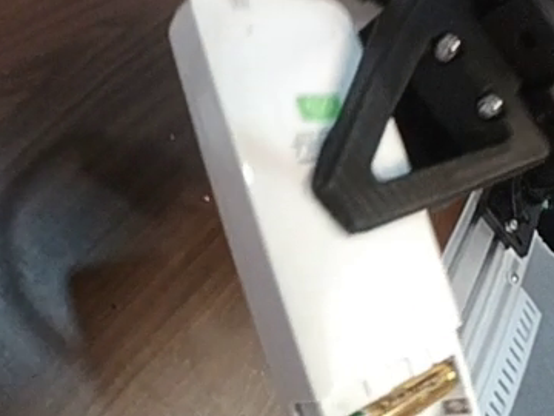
From the camera's viewpoint, the farther of the point at (45, 59) and the white remote control at (314, 247) is the point at (45, 59).
The yellowish-gold battery at (405, 405) appears at a camera distance of 12 centimetres.
The point at (499, 241) sits 44 centimetres from the camera.
As for the point at (153, 48) and the point at (493, 171), the farther away is the point at (153, 48).
The point at (460, 51) is farther from the camera than the point at (253, 96) by 2 centimetres.
The point at (334, 67) is at a depth of 13 centimetres.
distance from the white remote control at (314, 247) to the yellowish-gold battery at (405, 405) is roughly 5 centimetres
